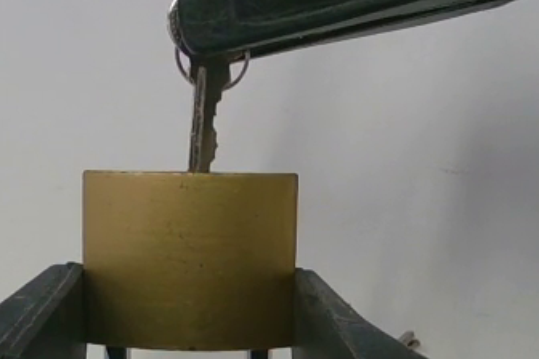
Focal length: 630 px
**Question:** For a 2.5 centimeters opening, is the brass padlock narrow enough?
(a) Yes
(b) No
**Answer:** b

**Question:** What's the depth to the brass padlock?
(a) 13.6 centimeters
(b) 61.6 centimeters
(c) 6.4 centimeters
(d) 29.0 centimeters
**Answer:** a

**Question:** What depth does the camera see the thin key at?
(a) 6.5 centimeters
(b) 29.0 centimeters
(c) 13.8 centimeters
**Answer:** c

